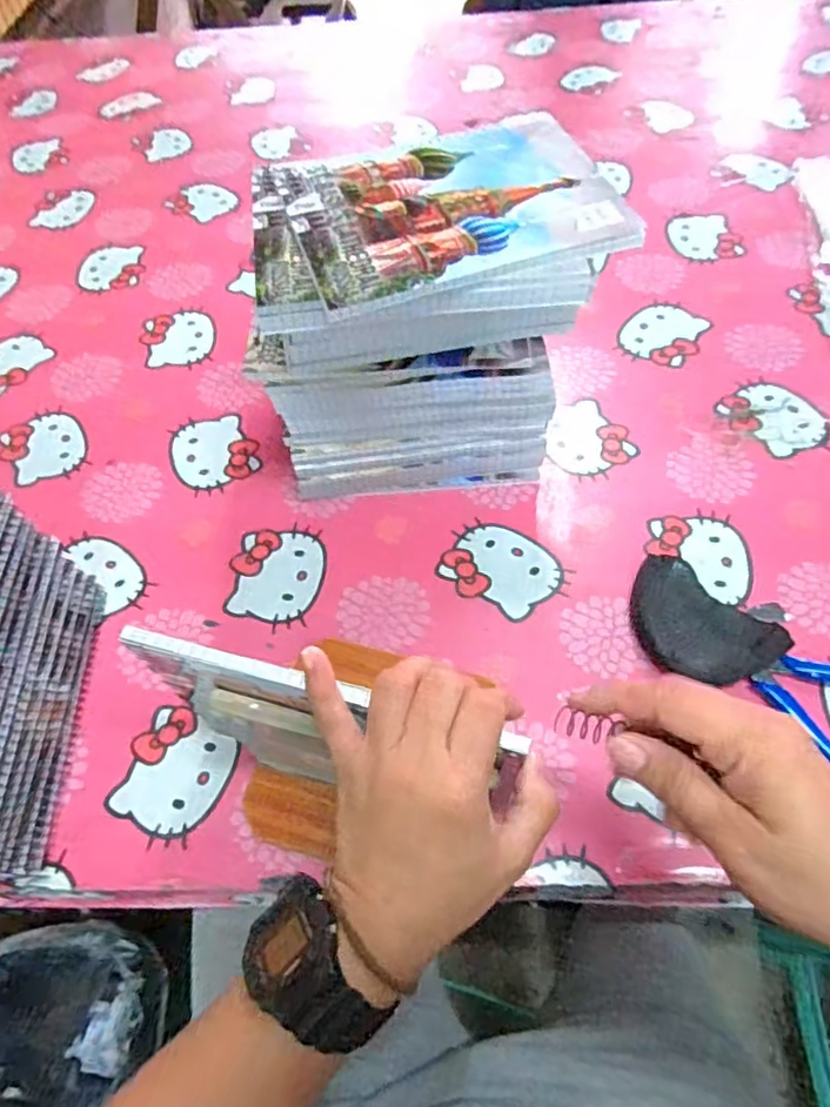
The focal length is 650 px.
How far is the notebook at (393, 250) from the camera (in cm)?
41.4
